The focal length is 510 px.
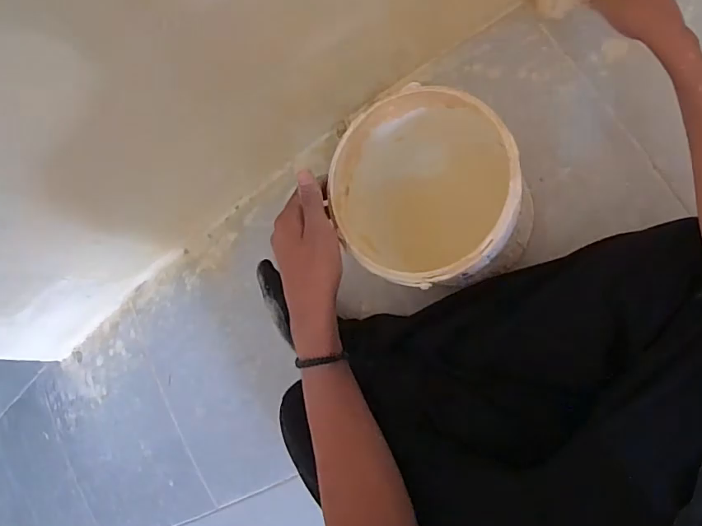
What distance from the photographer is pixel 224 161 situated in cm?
71.6

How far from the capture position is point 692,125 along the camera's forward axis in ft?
1.034

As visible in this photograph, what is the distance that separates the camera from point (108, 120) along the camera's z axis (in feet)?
2.110

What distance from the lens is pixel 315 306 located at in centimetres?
43.5

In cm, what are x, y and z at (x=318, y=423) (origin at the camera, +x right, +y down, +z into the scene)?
(-3.3, 13.7, 42.1)

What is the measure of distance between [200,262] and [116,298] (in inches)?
8.12

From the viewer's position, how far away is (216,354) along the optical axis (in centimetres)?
75.3

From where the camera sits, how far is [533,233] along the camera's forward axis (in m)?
0.574

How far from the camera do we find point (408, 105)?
0.475 m

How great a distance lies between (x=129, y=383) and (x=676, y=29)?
0.941 metres

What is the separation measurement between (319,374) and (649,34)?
15.92 inches

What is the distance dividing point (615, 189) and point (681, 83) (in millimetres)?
234

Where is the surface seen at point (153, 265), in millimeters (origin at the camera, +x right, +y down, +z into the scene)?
(-338, 15, 816)

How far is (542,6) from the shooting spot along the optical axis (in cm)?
51.6

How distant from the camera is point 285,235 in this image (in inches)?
18.21

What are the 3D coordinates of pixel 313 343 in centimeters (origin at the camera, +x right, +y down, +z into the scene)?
(-3.4, 6.8, 42.8)

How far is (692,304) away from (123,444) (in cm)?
91.5
